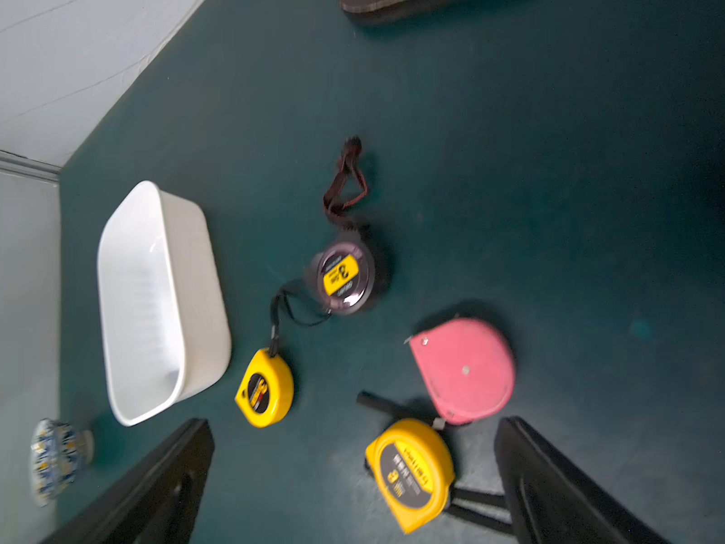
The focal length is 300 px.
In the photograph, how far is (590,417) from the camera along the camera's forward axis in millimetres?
189

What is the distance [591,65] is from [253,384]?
13.90 inches

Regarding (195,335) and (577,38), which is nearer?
(577,38)

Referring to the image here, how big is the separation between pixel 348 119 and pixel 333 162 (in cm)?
4.1

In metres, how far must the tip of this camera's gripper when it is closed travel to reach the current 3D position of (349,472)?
0.201

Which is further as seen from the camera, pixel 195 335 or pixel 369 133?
pixel 195 335

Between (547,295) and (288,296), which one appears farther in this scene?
(288,296)

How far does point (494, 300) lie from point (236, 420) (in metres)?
0.296

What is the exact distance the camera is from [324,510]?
0.272 meters

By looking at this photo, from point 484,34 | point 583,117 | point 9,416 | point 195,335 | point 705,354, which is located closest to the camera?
point 705,354

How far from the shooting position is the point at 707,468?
0.165 m

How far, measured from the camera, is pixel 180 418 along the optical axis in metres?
0.393

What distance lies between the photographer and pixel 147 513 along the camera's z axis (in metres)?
0.067

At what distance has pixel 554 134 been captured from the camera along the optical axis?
209mm

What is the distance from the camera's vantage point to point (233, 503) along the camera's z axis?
1.079 feet

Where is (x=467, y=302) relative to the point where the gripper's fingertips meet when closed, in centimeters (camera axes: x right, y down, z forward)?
(8.1, -2.8, 13.2)

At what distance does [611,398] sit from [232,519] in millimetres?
366

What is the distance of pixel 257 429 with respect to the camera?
0.321 m

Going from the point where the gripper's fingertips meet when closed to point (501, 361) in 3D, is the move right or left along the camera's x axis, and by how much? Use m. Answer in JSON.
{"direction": "right", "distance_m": 0.092}

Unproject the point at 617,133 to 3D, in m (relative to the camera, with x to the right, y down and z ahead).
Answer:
(0.155, -0.079, 0.193)

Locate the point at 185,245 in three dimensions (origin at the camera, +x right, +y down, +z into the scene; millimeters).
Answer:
(-211, -29, 350)

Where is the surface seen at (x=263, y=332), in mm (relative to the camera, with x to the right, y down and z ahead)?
(-108, 61, 328)

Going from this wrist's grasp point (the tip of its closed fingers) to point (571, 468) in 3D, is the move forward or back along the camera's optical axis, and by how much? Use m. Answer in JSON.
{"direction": "back", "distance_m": 0.020}

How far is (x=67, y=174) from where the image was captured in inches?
27.07

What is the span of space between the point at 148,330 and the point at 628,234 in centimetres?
50.9

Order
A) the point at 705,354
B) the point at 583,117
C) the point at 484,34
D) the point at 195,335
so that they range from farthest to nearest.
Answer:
the point at 195,335 → the point at 484,34 → the point at 583,117 → the point at 705,354

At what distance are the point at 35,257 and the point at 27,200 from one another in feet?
0.405
